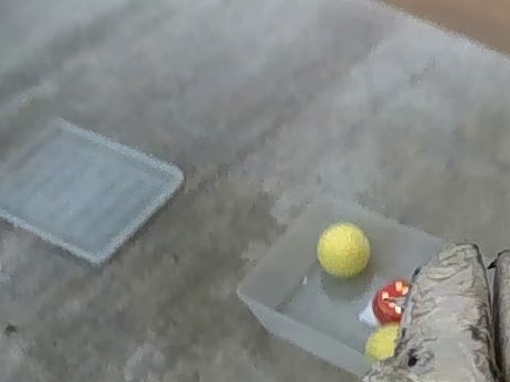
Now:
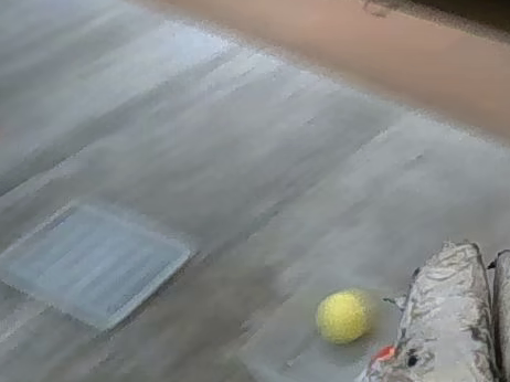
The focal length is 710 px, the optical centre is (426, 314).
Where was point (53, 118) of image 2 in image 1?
[31, 29]
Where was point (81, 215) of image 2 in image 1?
[66, 138]
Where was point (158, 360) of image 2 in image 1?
[153, 295]
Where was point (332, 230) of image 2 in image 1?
[332, 153]
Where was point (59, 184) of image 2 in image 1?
[41, 104]
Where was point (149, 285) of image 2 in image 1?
[140, 214]
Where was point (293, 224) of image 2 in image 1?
[290, 147]
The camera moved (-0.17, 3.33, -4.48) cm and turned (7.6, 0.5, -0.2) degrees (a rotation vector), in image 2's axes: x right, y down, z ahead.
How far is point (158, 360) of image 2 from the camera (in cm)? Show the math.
Same point in image 1: (153, 295)
Lens distortion: small
Corrected for the turn = (153, 295) rotated by (-7.6, -0.5, 0.2) degrees = (144, 389)
Shift in y = 389 - 360 = 29 px
Pixels from centre = 389 - 314 = 75 px
Depth = (focal length · move down - pixels from centre · move ahead) / shift = (710 · 3.33 - 75 · (-4.48)) / 29 = (2364.3 - (-336)) / 29 = 2700.3 / 29 = 93.1 cm
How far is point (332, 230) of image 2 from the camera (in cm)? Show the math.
Same point in image 1: (332, 153)
Lens distortion: small
Corrected for the turn = (332, 153) rotated by (-7.6, -0.5, 0.2) degrees = (328, 249)
Shift in y = 249 - 230 = 19 px
Pixels from centre = 249 - 314 = -65 px
Depth = (focal length · move down - pixels from centre · move ahead) / shift = (710 · 3.33 - (-65) · (-4.48)) / 19 = (2364.3 - 291.2) / 19 = 2073.1 / 19 = 109.1 cm
